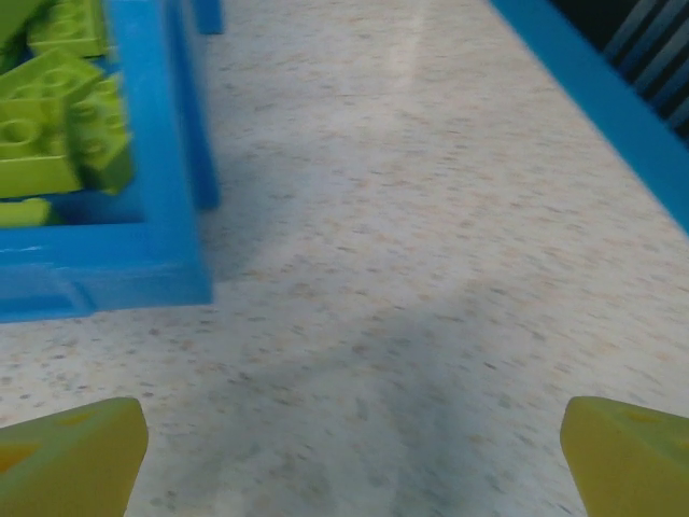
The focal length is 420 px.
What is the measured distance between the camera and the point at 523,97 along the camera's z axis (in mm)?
271

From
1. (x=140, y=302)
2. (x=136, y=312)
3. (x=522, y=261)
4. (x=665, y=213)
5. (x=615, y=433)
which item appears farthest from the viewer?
(x=665, y=213)

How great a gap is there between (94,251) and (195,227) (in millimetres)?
30

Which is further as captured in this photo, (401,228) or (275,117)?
(275,117)

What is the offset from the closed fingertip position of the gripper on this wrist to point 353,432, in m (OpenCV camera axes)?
(0.001, 0.029, 0.064)

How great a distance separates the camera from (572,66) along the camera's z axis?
0.311 m

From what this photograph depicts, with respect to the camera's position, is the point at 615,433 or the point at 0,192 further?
the point at 0,192

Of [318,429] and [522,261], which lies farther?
[522,261]

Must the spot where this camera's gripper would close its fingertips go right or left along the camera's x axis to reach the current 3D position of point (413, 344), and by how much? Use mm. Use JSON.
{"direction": "right", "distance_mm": 27}

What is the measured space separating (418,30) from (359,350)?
0.238 meters

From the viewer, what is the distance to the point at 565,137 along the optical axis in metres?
0.256

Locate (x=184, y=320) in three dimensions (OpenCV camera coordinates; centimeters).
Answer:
(-6.5, 2.3, 17.1)

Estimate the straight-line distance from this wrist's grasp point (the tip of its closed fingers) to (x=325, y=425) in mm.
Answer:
70

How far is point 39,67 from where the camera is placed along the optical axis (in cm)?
20.6

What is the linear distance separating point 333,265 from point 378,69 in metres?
0.148

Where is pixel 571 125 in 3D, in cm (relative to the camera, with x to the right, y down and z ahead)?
(14.2, -8.6, 26.3)

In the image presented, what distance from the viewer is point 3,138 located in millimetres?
152

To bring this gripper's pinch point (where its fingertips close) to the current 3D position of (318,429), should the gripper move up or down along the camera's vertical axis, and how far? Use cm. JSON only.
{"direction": "down", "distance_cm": 2.7}

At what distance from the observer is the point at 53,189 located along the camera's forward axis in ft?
0.519

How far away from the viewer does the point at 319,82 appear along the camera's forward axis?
0.834ft

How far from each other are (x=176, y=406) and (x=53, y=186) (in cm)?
9.5

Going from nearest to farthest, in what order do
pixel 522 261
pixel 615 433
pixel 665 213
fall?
pixel 615 433 → pixel 522 261 → pixel 665 213

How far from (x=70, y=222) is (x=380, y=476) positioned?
0.545 feet

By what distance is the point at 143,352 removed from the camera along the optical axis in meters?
0.162

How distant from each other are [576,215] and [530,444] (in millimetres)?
125

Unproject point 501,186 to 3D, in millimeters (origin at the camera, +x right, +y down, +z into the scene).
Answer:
(84, -41, 229)

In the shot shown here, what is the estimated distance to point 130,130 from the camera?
105 mm
